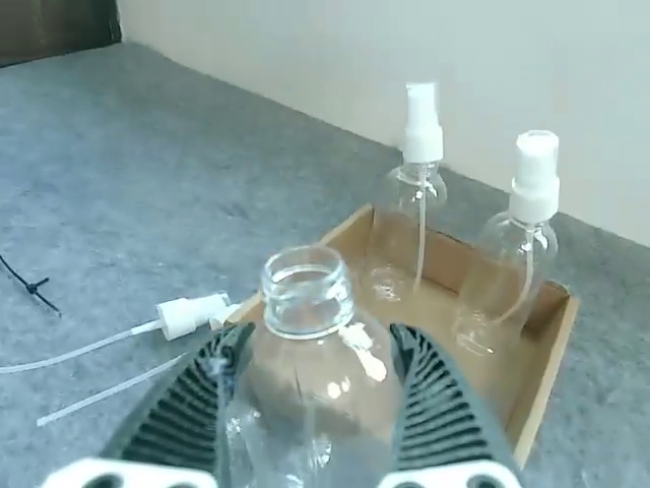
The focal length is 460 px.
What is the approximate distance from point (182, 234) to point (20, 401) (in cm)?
15.3

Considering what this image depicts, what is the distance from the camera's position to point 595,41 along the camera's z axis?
35.8 centimetres

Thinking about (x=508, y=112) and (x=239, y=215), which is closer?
(x=239, y=215)

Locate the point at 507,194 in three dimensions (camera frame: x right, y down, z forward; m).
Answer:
(0.169, -0.049, 0.452)

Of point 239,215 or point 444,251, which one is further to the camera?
point 239,215

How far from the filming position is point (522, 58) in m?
0.394

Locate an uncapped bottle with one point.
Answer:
[303, 295]

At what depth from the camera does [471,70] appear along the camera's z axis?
0.423m

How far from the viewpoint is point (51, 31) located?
61.0cm

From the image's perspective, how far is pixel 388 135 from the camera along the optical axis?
0.503 meters

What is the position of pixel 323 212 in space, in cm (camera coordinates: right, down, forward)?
(-1.1, -2.7, 39.5)

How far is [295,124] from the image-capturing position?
52.3 cm

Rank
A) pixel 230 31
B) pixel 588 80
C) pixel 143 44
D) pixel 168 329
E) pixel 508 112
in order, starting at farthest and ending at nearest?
pixel 143 44, pixel 230 31, pixel 508 112, pixel 588 80, pixel 168 329

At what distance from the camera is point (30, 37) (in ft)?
1.955

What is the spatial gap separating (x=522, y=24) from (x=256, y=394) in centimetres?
39.2

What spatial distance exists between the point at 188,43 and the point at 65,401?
51.1 centimetres

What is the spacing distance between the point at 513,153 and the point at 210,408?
412 mm

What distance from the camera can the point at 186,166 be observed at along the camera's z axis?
431 mm
